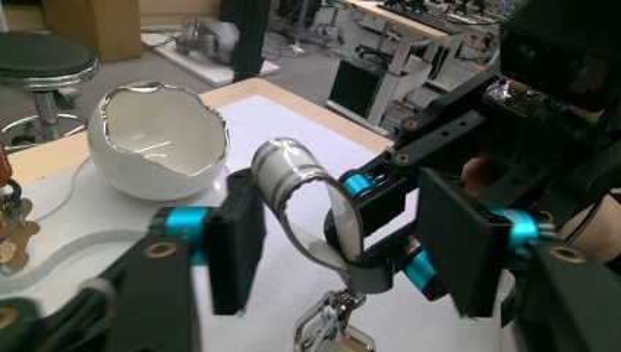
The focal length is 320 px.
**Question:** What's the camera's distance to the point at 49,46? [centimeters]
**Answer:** The depth is 98.6cm.

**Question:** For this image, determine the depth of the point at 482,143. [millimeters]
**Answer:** It's 149mm away.

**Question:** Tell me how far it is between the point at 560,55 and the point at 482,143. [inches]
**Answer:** About 2.0in apart.

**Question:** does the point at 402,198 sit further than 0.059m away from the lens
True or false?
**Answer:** true

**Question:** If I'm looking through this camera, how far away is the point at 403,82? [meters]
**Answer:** About 2.071m from the camera.

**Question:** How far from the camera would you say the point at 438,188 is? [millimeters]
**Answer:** 85mm, roughly.

